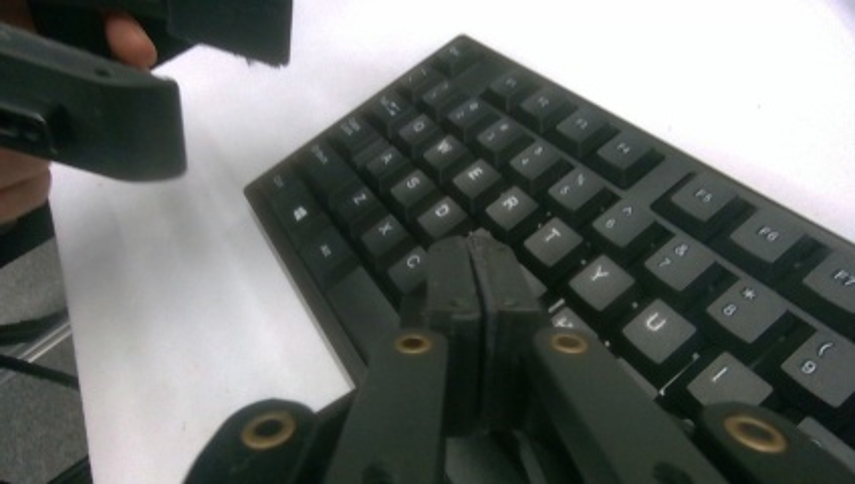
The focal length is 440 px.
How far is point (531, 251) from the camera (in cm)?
13.4
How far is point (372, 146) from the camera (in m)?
0.181
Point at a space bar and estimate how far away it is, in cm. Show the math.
Location: (365, 313)
Edge pixels: (344, 326), (386, 298)
Span in the image = sqrt((386 - 344)**2 + (326 - 298)**2) = 50 px
Real span ~ 1.6 cm
Distance from the camera = focal length * real span / span in the image = 440 * 1.6 / 50 = 14.1 cm
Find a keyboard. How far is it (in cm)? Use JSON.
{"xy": [674, 267], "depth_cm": 11.9}
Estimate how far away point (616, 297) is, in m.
0.119
